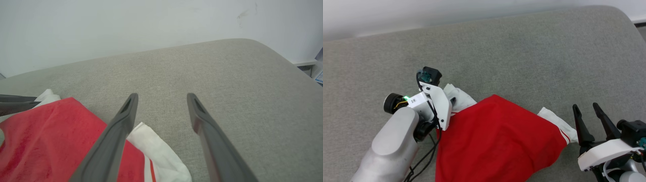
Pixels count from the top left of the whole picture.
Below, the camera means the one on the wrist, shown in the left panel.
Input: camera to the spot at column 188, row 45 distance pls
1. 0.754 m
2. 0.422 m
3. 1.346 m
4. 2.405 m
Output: 2
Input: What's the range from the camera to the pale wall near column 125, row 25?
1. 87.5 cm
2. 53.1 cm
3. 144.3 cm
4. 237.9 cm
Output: 2
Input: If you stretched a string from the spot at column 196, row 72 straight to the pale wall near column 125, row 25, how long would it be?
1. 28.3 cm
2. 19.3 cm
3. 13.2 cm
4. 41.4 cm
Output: 4
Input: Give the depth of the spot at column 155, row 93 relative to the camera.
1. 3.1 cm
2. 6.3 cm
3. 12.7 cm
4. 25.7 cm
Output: 4
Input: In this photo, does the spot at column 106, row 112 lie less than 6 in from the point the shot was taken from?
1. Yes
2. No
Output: 2
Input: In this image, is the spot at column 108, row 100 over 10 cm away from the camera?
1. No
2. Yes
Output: 2
